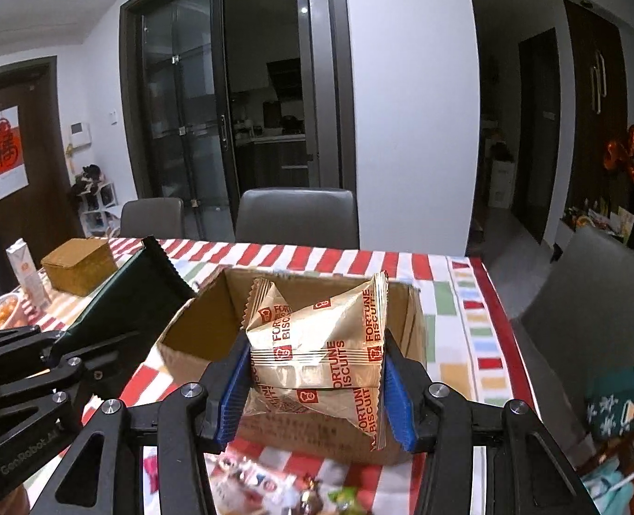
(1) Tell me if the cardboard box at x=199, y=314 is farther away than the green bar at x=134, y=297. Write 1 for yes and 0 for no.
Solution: 1
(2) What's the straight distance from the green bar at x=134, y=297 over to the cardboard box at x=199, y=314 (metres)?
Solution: 0.173
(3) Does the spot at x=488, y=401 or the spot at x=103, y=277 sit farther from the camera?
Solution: spot at x=103, y=277
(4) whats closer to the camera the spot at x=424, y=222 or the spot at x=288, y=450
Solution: spot at x=288, y=450
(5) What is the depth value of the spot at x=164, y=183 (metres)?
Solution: 1.828
